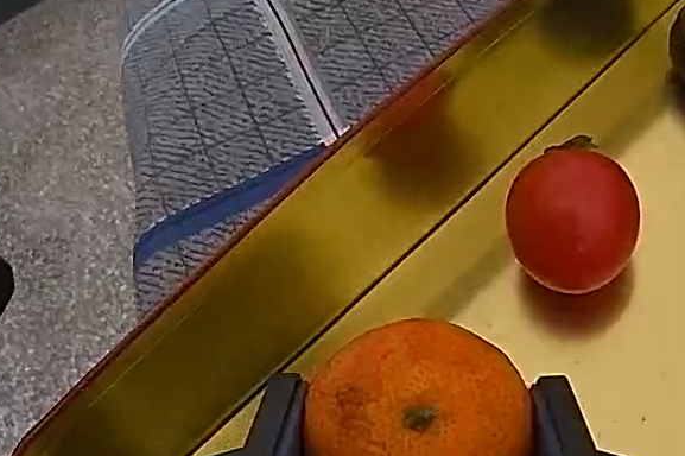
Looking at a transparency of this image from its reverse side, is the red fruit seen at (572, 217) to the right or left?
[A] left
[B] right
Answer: [A] left
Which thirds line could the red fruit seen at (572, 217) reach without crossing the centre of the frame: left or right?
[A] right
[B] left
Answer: [A] right
